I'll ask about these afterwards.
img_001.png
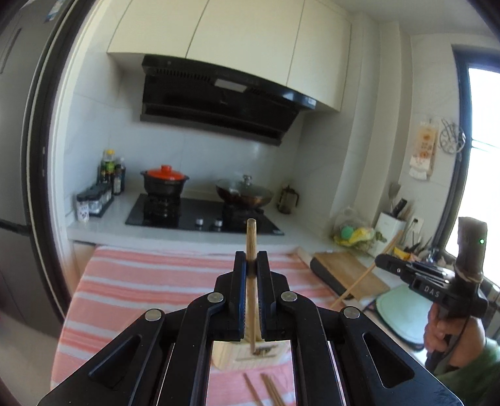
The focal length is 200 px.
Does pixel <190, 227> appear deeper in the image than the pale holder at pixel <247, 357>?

Yes

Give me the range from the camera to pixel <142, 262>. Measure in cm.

59.9 cm

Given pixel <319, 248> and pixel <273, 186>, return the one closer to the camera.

Pixel <319, 248>

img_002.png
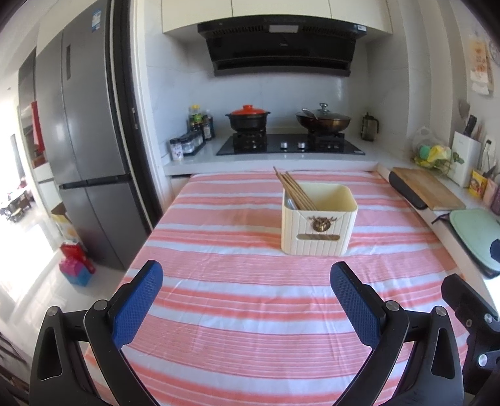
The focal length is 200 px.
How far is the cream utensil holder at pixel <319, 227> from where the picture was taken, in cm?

38.8 cm

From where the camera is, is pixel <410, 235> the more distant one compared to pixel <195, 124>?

No

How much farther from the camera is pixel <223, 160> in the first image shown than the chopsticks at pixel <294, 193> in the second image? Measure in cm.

80.1 cm

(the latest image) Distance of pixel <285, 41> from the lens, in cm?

85.5 cm

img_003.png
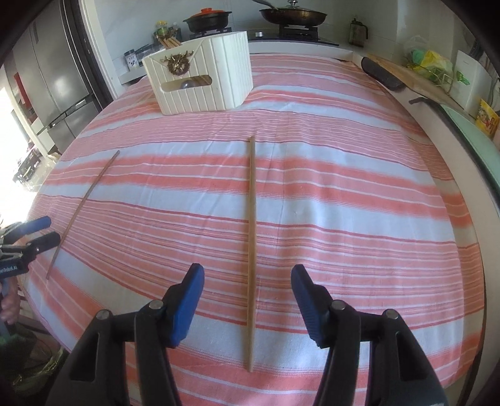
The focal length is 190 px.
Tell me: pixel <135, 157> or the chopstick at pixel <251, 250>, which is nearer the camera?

The chopstick at pixel <251, 250>

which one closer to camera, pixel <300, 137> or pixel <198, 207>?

Pixel <198, 207>

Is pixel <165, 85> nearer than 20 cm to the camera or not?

No

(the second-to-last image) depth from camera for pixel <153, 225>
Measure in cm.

98.1 cm

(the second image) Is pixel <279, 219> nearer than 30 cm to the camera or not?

No

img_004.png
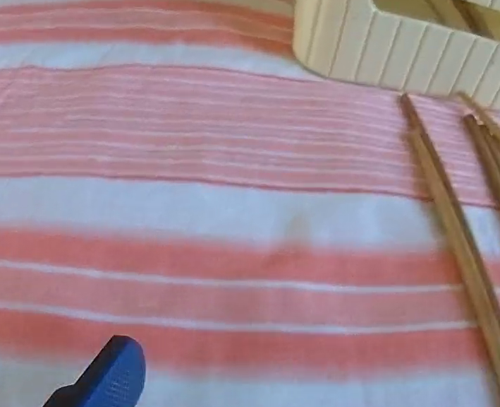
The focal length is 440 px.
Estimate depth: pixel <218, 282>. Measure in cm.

15.3 cm

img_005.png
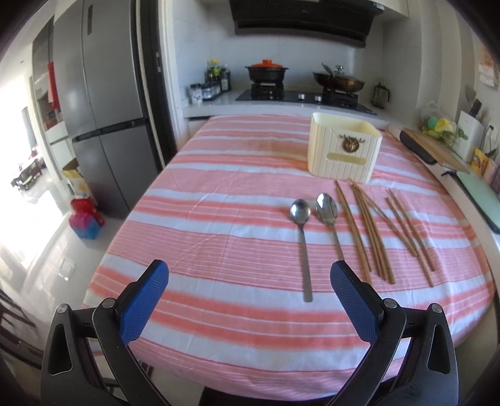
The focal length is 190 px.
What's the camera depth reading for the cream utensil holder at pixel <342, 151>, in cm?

36.6 cm

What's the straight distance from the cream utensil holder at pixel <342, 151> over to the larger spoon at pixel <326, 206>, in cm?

13.9 cm

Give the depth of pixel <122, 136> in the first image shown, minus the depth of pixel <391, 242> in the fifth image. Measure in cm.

71.4 cm

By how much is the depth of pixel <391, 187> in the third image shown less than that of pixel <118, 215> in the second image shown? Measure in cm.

83.3 cm

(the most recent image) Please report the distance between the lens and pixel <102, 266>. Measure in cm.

24.8 cm

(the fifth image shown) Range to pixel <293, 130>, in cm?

65.2 cm

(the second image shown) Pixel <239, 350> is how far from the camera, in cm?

26.0 cm

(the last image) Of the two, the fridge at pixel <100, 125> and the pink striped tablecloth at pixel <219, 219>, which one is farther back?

The fridge

